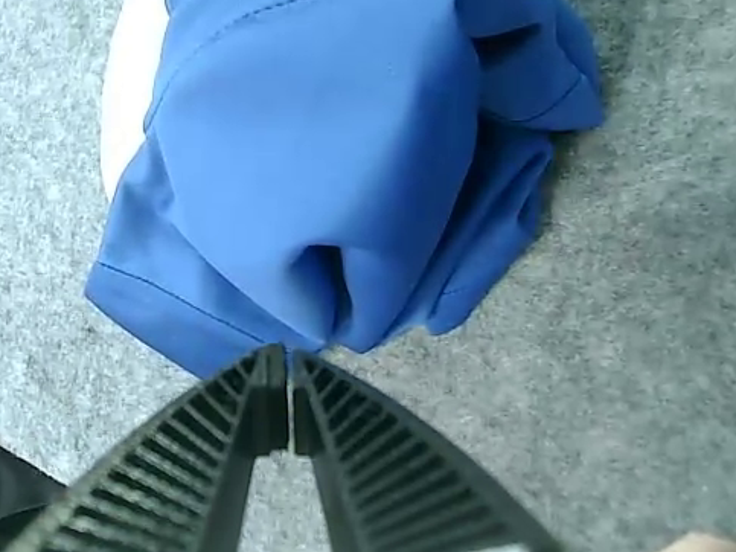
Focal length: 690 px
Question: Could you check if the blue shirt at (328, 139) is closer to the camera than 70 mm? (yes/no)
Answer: No.

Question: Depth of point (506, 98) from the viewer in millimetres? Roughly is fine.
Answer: 195

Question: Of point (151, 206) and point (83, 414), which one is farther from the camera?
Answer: point (83, 414)

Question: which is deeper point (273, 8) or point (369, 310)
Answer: point (369, 310)

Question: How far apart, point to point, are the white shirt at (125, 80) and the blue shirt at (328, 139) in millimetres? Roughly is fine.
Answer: 111

